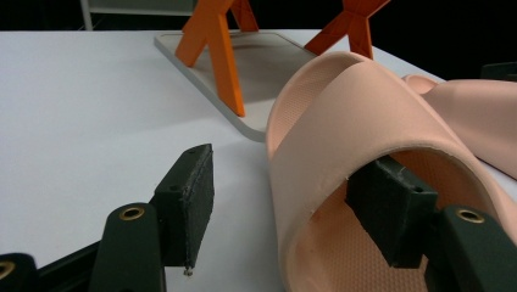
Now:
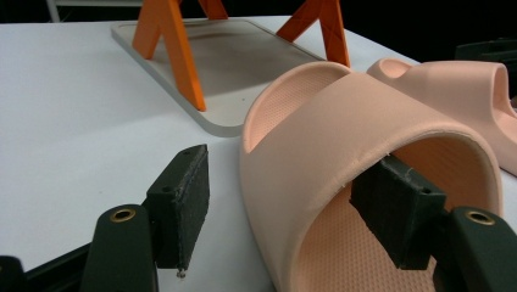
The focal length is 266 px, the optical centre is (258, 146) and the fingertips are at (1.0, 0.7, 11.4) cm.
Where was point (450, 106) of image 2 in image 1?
[477, 124]
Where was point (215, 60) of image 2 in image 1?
[249, 69]
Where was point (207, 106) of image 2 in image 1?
[246, 112]
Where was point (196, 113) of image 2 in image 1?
[236, 119]
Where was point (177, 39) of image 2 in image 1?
[223, 49]
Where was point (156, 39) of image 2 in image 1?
[201, 48]
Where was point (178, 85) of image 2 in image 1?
[219, 92]
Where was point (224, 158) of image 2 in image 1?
[260, 162]
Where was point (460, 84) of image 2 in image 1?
[488, 104]
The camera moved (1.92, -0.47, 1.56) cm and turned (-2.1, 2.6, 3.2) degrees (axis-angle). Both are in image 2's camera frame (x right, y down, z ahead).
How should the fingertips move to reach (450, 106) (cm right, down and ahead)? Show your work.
Same point in image 1: (477, 124)
Lens distortion: small
Corrected for the turn = (477, 124) rotated by (2.1, -2.6, -3.2) degrees = (457, 104)
Shift in x = 457 - 450 = 7 px, too small to triangulate
Depth ~ 28.1 cm
Right of the camera ~ 20.5 cm
Down from the camera ~ -4.3 cm
Offset = (right, down, depth) - fingertips = (20.5, -4.3, 28.1) - (1.0, 0.7, 11.4) = (19.5, -5.0, 16.7) cm
Would the fingertips close on that exact spot? no
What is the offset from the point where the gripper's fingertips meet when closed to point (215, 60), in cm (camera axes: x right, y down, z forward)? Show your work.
Same point in image 1: (249, 69)
Lens distortion: small
Corrected for the turn = (249, 69) rotated by (2.1, -2.6, -3.2) degrees = (232, 59)
Shift in x = 232 - 215 = 17 px
Pixels from centre = 232 - 258 = -26 px
Depth = (focal length * move right - pixels from centre * move ahead) / shift = (266 * 1.92 - (-26) * 1.56) / 17 = (510.72 - (-40.56)) / 17 = 551.28 / 17 = 32.4 cm
Right of the camera = (x - centre x) * depth / focal length = (215 - 258) * 32.4 / 266 = -5.2 cm
Down from the camera = (y - centre y) * depth / focal length = (60 - 146) * 32.4 / 266 = -10.5 cm
Offset = (right, down, depth) - fingertips = (-5.2, -10.5, 32.4) - (1.0, 0.7, 11.4) = (-6.2, -11.2, 21.0) cm
Would the fingertips close on that exact spot? no
